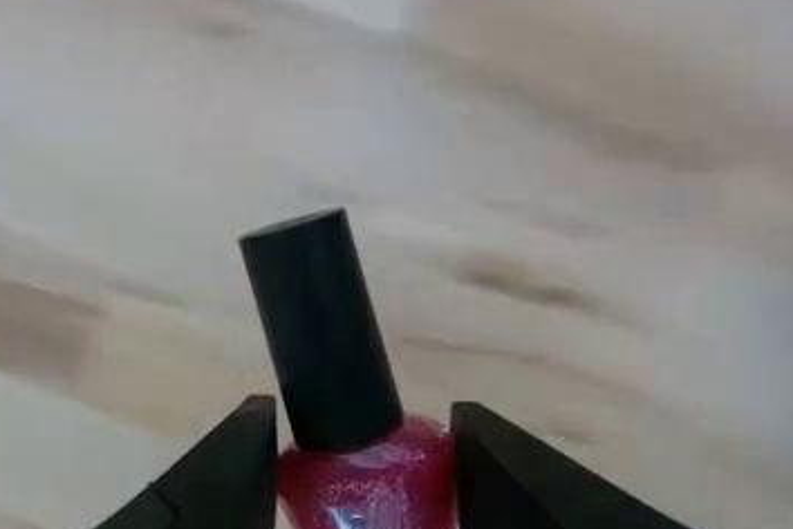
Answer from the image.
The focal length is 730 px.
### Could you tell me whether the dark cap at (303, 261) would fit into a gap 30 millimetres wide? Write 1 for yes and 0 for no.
1

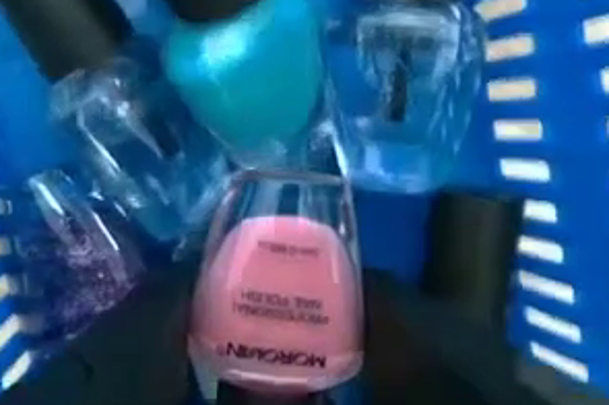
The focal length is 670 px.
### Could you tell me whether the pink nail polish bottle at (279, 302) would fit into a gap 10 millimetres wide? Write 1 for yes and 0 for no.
0

